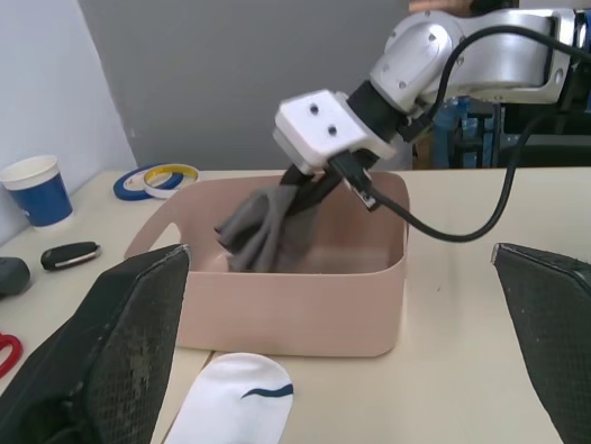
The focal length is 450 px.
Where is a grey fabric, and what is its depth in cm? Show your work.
Pixel: (282, 241)
Opposite edges: (217, 228), (314, 228)
Size in the image = 314 - 217 = 97 px
Actual size: about 8.8 cm
Distance = focal length * actual size / size in the image = 450 * 8.8 / 97 = 40.8 cm
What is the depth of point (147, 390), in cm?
7.3
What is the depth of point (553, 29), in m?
0.283
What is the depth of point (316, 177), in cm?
34.0
